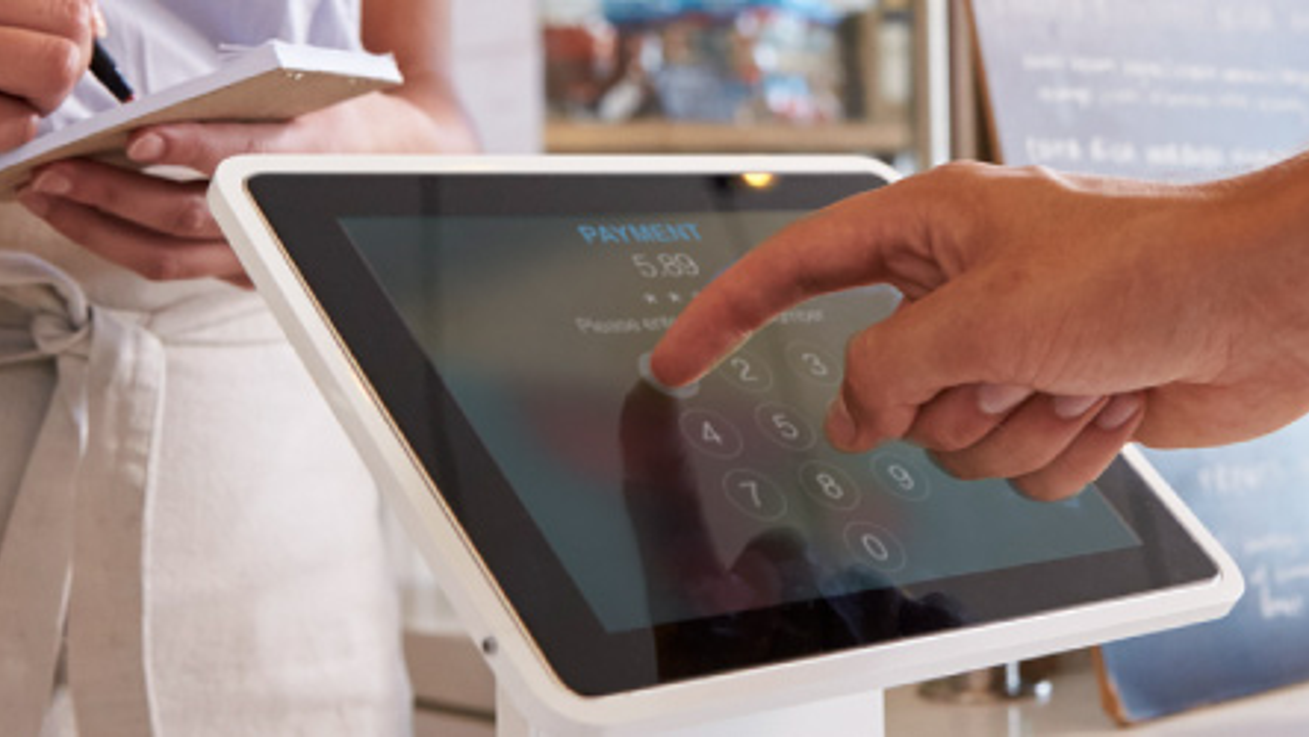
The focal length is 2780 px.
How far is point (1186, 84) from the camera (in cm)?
146.4
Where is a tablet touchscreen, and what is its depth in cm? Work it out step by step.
Location: (679, 464)
Endpoints: (255, 181), (1180, 582)
Apparent size = √((1180 − 255)² + (582 − 181)²) = 1008 px
Actual size ≈ 30.2 cm
Depth = focal length × actual size / apparent size = 2780 × 30.2 / 1008 = 83.3 cm
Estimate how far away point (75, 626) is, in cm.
102.1
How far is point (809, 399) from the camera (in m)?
0.890
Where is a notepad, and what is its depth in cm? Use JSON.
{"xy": [178, 104], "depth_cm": 84.4}
